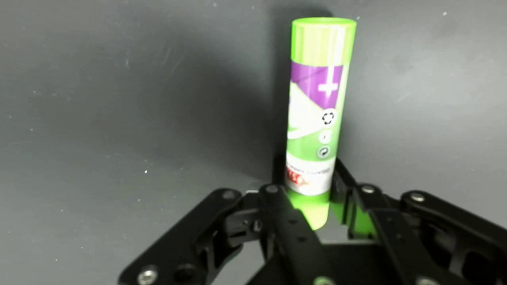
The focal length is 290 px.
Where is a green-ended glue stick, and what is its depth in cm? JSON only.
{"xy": [323, 35], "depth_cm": 11.4}
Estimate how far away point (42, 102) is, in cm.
14.9
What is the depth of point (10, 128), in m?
0.155
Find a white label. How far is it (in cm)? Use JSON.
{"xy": [309, 174], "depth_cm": 14.4}
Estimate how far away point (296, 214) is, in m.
0.101
